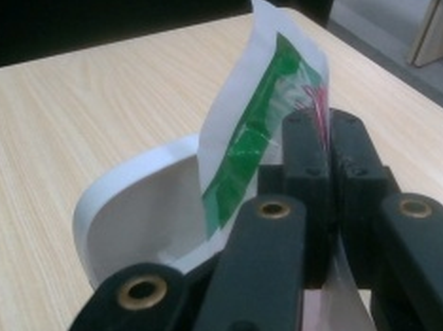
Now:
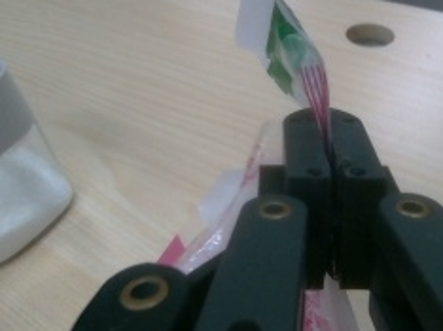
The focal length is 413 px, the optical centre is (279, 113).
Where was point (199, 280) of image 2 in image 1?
on the gripper
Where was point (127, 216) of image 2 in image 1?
out of view
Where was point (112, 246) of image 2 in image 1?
out of view
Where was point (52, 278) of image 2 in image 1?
out of view
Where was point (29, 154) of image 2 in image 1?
out of view
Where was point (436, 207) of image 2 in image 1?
on the gripper
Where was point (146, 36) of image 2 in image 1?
hidden
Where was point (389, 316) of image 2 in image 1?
on the gripper
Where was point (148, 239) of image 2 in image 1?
out of view
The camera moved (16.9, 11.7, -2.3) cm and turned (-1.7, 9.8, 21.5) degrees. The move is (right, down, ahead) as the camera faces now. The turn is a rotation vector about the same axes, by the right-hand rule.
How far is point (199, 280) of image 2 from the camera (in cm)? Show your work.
Match in image 1: it moves with the camera, so can't triangulate
Depth by eye ≈ 6.1 cm
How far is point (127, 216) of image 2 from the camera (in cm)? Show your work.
Match in image 1: out of view, so can't triangulate
Depth by eye ≈ 26.0 cm
